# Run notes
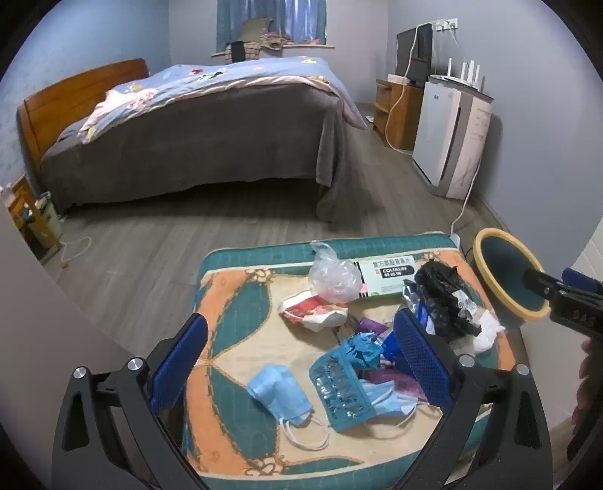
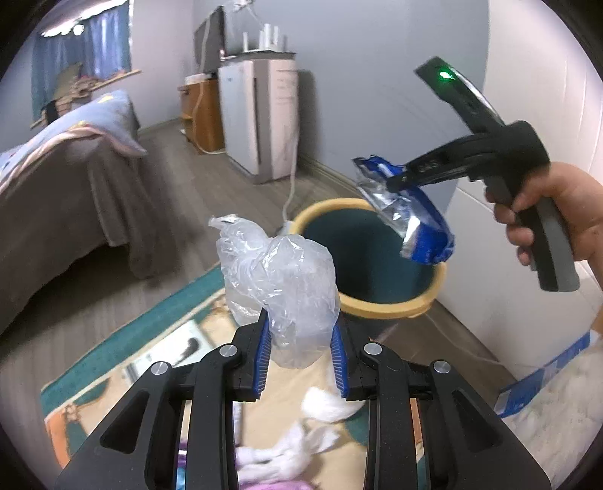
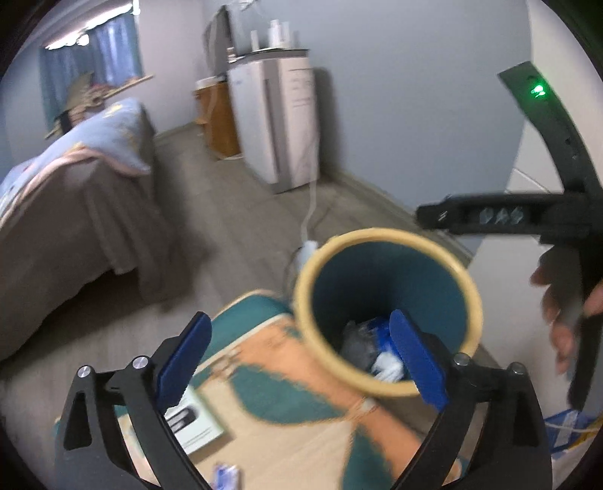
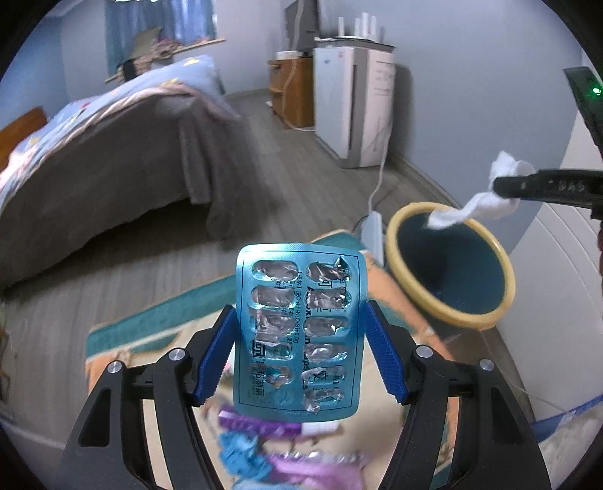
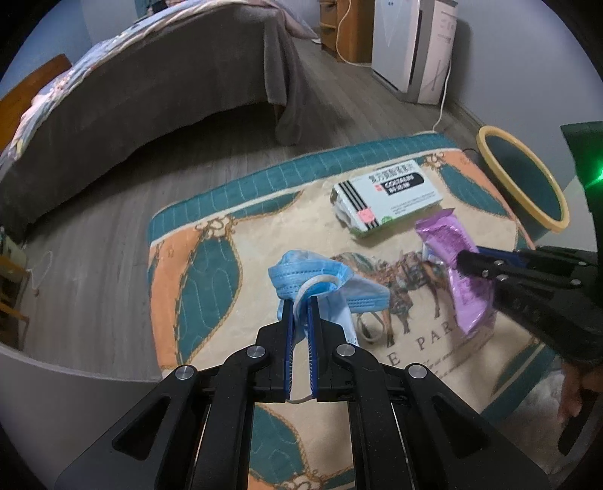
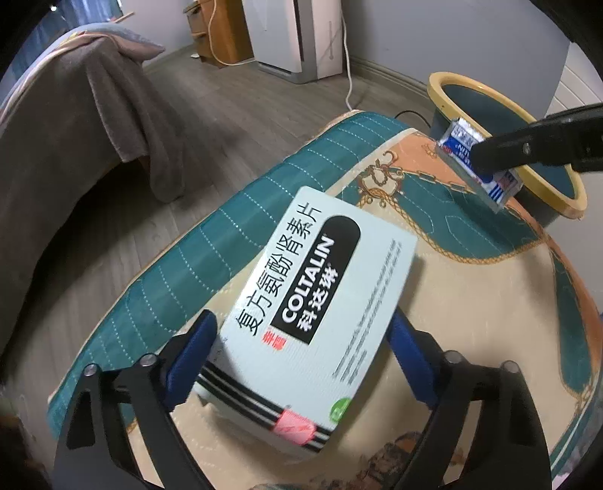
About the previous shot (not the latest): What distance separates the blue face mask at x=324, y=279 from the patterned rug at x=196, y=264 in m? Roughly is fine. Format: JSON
{"value_m": 0.18}

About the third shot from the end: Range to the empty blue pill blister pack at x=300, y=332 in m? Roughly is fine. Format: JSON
{"value_m": 0.11}

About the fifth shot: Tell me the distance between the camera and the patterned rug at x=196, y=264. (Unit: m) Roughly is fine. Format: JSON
{"value_m": 0.24}

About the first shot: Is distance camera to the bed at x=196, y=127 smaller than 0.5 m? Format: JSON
{"value": false}

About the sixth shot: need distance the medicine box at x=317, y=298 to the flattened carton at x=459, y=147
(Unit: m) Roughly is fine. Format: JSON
{"value_m": 0.12}

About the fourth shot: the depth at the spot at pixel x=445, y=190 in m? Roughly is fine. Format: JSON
{"value_m": 0.76}

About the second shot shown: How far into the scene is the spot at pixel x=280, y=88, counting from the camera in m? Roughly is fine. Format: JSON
{"value_m": 0.77}

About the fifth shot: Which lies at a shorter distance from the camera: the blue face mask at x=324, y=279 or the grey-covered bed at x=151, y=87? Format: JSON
{"value": "blue face mask"}

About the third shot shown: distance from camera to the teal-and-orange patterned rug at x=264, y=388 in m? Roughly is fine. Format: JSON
{"value_m": 0.23}

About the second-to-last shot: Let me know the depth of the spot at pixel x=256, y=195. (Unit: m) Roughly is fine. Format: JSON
{"value_m": 0.27}

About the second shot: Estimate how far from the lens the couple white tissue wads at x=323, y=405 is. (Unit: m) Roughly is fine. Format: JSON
{"value_m": 0.20}

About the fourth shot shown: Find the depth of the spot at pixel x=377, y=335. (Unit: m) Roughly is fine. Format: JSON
{"value_m": 0.09}

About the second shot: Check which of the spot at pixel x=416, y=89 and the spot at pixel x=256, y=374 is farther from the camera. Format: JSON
{"value": "spot at pixel x=416, y=89"}

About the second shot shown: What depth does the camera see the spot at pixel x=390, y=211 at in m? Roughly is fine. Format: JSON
{"value_m": 0.24}

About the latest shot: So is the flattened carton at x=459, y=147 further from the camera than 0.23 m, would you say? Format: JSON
{"value": false}

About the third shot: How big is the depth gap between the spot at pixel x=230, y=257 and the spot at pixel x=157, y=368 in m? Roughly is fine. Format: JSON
{"value_m": 0.65}

